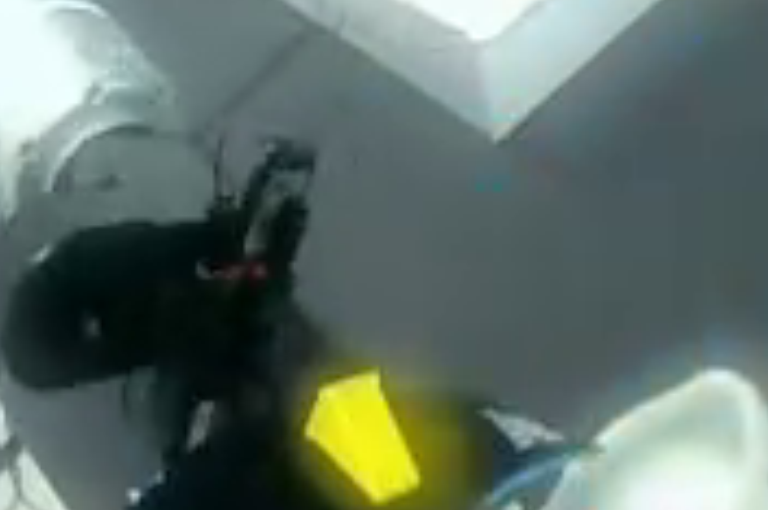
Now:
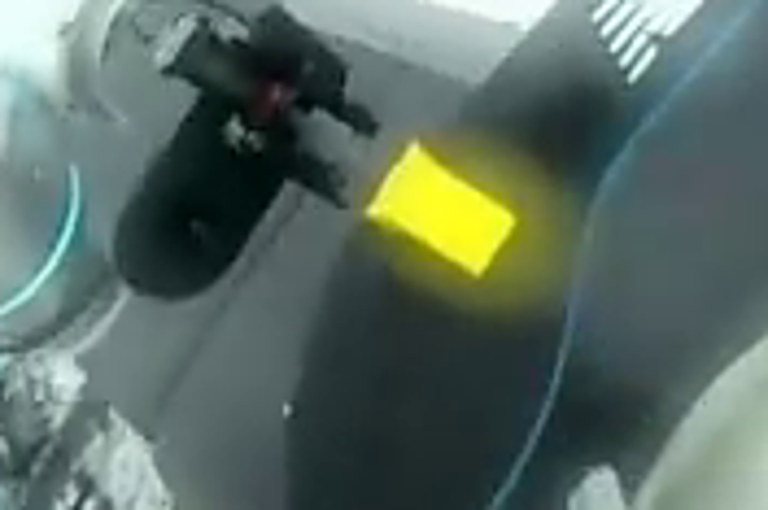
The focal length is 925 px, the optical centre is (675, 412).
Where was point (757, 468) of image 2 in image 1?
[640, 509]
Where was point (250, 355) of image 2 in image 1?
hidden
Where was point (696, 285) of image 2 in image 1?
[582, 316]
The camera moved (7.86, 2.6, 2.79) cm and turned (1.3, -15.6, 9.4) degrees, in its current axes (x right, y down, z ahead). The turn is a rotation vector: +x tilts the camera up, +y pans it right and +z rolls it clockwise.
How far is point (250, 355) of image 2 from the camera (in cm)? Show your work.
Same point in image 1: hidden, so can't triangulate
Depth by eye ~ 64.5 cm
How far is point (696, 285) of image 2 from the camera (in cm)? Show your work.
Same point in image 1: (582, 316)
Lens distortion: small
Without the rotation = (582, 316) rotated by (-1.3, 15.6, -9.4) degrees = (822, 332)
Parallax in x = 822 - 696 = 126 px
Pixels from centre = 822 - 675 = 147 px
Depth = (focal length * move right - pixels from centre * move ahead) / parallax = (925 * 7.86 - 147 * 2.79) / 126 = (7270.5 - 410.13) / 126 = 6860.37 / 126 = 54.4 cm
